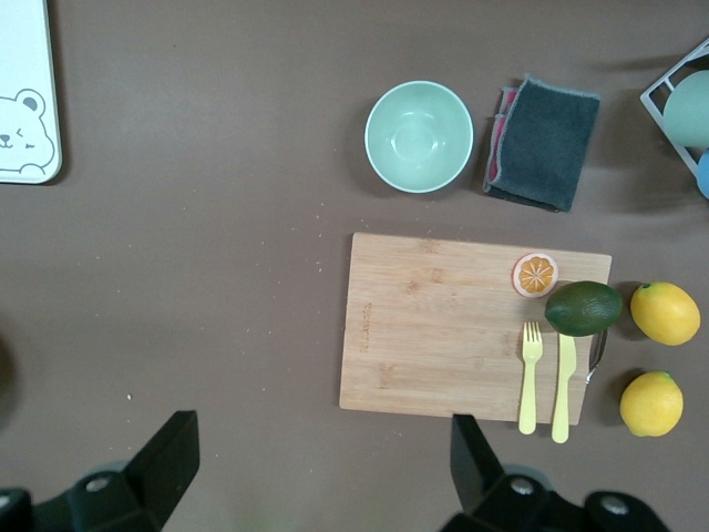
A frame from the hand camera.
3D distance between point (534, 359) and point (109, 495)	54.0 centimetres
point (183, 245) camera distance	55.3 centimetres
depth to point (534, 359)	55.3 centimetres
